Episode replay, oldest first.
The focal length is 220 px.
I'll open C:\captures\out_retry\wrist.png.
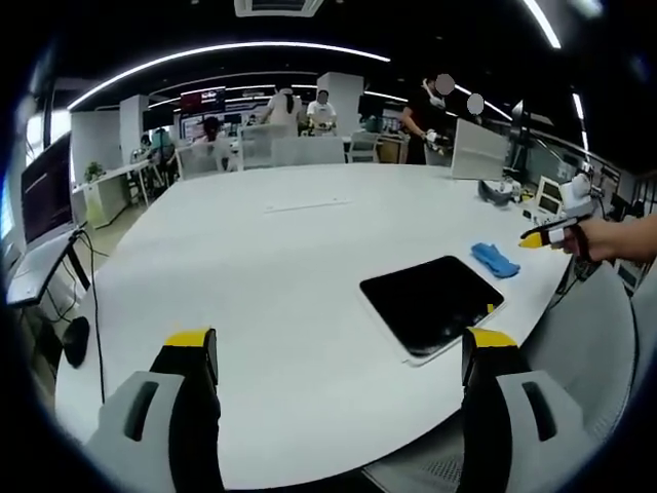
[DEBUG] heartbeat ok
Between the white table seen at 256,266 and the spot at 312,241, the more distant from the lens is the spot at 312,241.
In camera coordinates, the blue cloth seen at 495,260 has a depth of 390 mm.
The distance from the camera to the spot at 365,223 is 556 mm.
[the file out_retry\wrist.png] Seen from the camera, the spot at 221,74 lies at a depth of 3438 mm.
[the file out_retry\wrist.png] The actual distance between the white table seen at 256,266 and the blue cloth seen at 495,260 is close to 505 mm.
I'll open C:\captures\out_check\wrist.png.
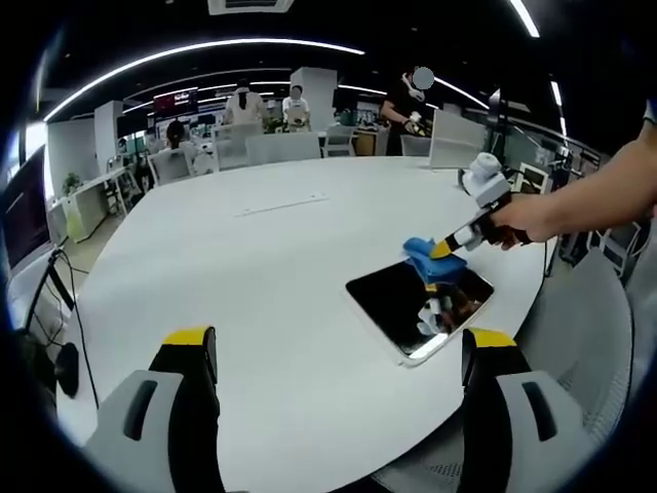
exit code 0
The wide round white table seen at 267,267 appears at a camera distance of 380 mm.
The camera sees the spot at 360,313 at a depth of 294 mm.
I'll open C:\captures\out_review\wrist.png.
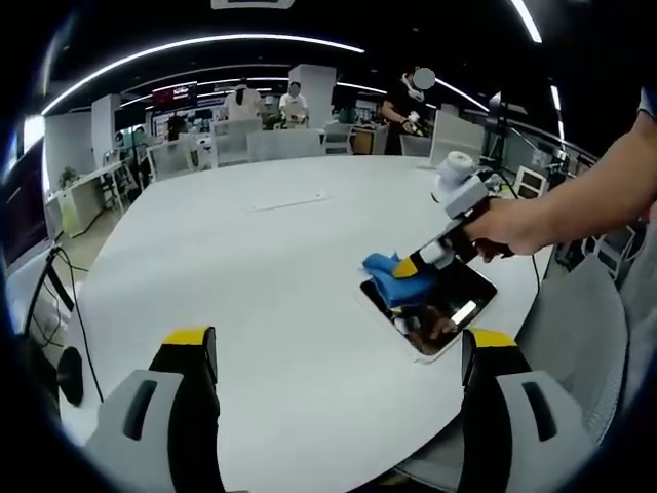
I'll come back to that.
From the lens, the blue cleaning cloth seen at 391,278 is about 322 mm away.
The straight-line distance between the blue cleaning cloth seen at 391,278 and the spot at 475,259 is 262 mm.
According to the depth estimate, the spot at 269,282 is 345 mm from the camera.
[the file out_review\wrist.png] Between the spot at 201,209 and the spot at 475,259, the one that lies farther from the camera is the spot at 201,209.
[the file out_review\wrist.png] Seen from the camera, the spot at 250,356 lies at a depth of 230 mm.
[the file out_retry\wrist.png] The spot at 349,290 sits 345 mm from the camera.
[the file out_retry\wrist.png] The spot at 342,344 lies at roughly 256 mm from the camera.
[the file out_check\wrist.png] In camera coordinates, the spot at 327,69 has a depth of 4085 mm.
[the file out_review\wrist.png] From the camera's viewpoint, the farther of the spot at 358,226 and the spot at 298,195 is the spot at 298,195.
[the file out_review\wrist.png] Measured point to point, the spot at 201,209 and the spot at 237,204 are 126 mm apart.
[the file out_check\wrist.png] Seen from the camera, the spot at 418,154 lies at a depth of 1606 mm.
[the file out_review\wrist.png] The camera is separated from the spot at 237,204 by 613 mm.
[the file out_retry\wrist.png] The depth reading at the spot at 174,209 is 662 mm.
